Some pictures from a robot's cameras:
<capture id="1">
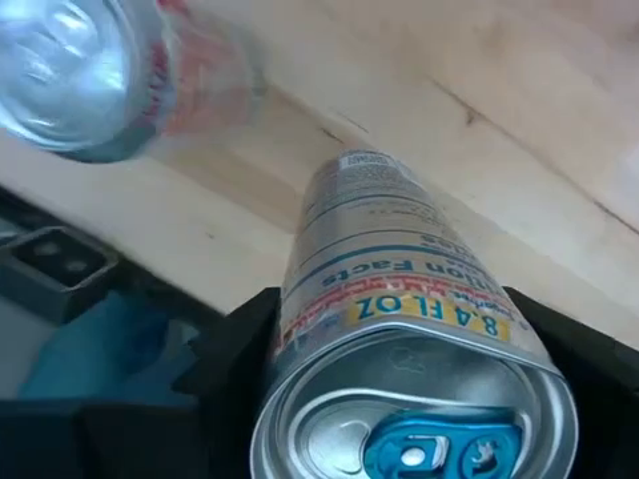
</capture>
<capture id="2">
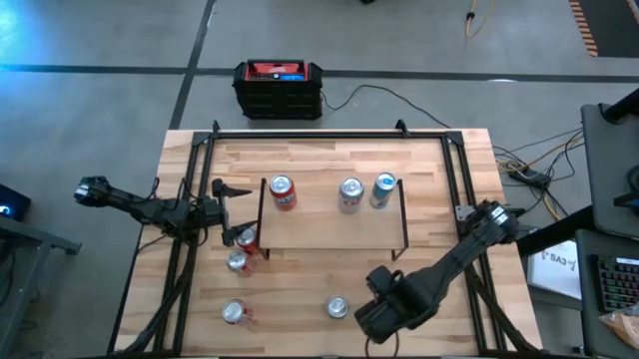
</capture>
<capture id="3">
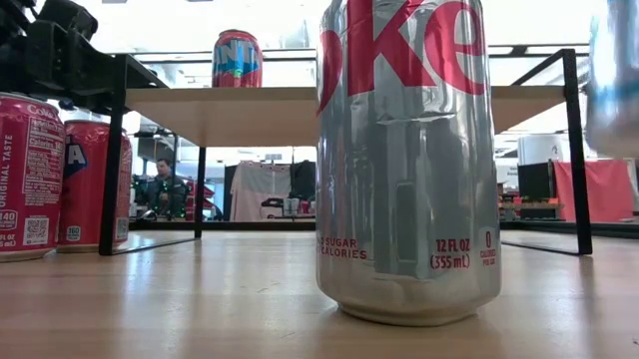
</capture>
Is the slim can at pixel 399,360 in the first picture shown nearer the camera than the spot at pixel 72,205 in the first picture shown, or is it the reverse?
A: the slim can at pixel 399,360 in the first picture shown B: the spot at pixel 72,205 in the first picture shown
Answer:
A: the slim can at pixel 399,360 in the first picture shown
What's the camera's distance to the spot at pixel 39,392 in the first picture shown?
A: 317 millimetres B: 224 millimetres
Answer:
A: 317 millimetres
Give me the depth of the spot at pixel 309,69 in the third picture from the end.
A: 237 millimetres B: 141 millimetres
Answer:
A: 237 millimetres
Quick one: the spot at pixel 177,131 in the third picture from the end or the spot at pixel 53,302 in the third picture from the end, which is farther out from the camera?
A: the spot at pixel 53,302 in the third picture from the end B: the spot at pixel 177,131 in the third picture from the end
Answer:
A: the spot at pixel 53,302 in the third picture from the end
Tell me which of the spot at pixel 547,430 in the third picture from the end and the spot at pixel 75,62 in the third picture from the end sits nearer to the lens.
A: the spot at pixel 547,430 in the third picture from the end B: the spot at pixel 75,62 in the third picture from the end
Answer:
A: the spot at pixel 547,430 in the third picture from the end
